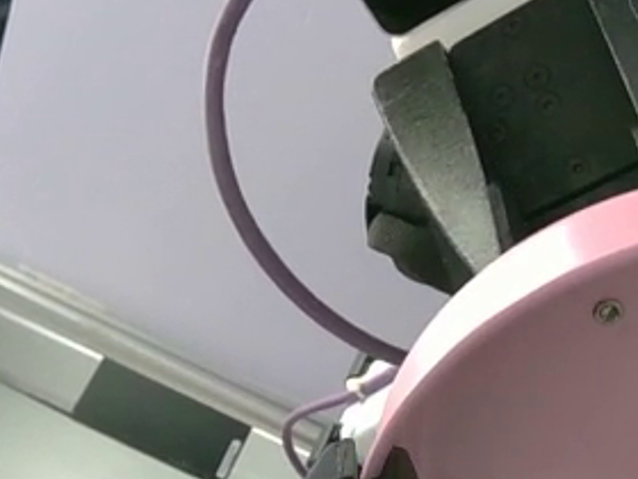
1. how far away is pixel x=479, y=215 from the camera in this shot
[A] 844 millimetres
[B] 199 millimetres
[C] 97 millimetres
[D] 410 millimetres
B
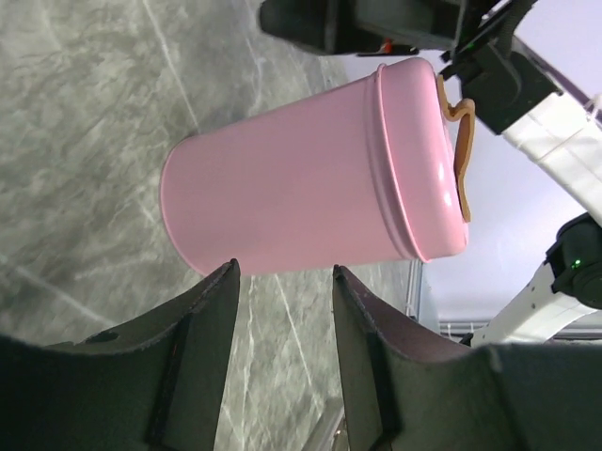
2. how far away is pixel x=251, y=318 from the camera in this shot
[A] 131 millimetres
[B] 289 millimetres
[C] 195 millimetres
B
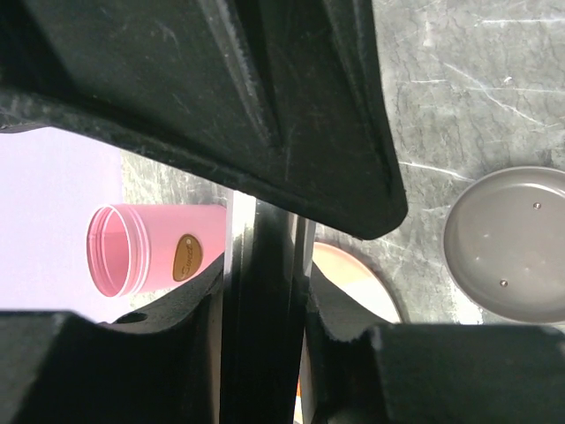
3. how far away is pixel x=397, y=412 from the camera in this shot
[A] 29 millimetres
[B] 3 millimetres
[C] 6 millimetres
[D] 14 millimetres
A
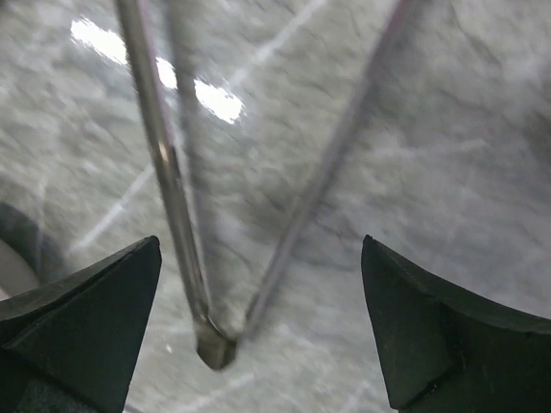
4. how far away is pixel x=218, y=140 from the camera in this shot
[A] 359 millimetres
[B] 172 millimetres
B
